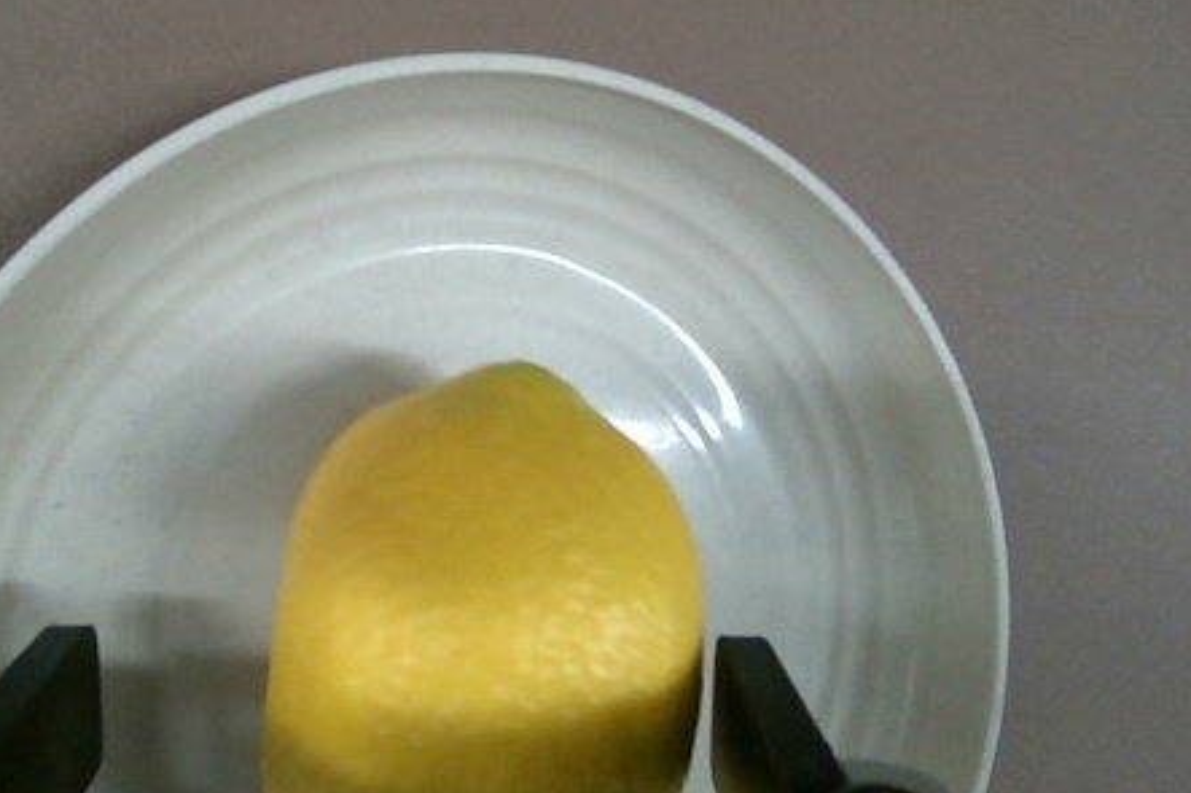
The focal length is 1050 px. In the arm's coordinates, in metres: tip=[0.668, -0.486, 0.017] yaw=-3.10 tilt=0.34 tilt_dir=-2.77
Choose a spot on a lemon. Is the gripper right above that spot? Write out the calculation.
Lemon: at (493, 616)
Going straight down, the gripper lands at: (408, 685)
Gap right in the picture ≈ -0.001 m
Gap up in the picture ≈ 0.023 m
Picture right, in the arm's axes = (cos(yaw), sin(yaw)) = (cos(-3.10), sin(-3.10)) = (-0.999, -0.042)
Picture up, in the arm's axes = (-sin(yaw), cos(yaw)) = (0.042, -0.999)
Move = gap right × picture right + gap up × picture up = -0.001 × (-0.999, -0.042) + 0.023 × (0.042, -0.999) = (0.002, -0.023) m
New position = tip + move = (0.668, -0.486) + (0.002, -0.023) = (0.670, -0.509) m
Distance to move = √(0.002² + (-0.023)²) = 0.023 m
Lined up (within 0.02 m)? 0.023 ≥ 0.02, so no
